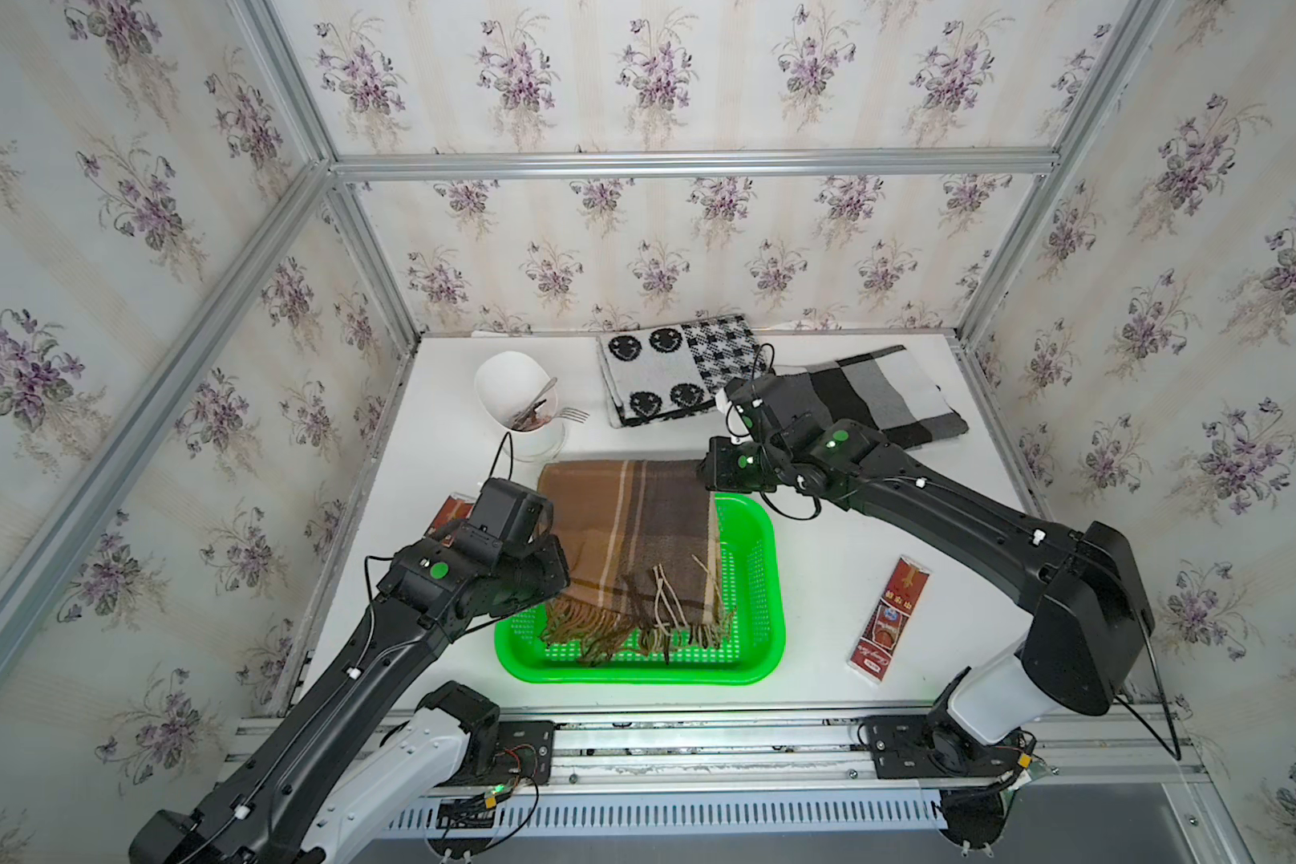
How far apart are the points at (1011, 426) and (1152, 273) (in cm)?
39.6
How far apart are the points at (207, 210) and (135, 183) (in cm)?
11.4
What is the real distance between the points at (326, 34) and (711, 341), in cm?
77.5
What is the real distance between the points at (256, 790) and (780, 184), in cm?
101.9
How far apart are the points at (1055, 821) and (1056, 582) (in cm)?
50.9
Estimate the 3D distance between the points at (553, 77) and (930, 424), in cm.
85.9
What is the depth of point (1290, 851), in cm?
64.3
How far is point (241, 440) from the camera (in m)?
0.80
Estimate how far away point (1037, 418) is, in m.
1.07
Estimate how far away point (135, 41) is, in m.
0.64
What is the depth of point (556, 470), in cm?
87.4
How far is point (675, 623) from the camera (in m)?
0.77
